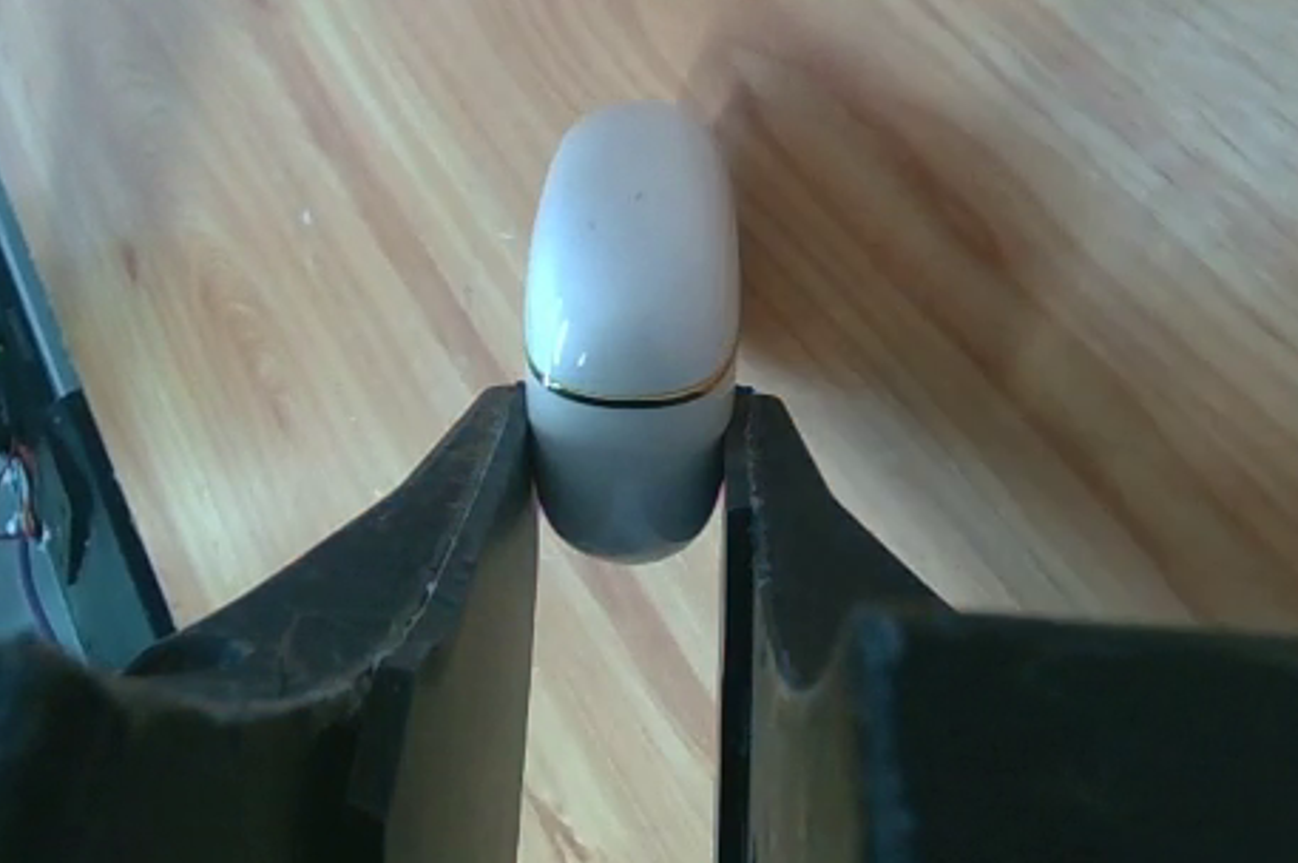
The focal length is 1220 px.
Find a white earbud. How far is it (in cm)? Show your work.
Pixel: (629, 268)
Edges: (526, 332), (737, 332)
Size in the image = 737 - 526 = 211 px
Physical size ≈ 2.1 cm
Depth = focal length · physical size / size in the image = 1220 · 2.1 / 211 = 12.1 cm
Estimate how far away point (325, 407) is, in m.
0.295
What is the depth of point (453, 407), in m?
0.240
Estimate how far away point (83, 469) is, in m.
0.515
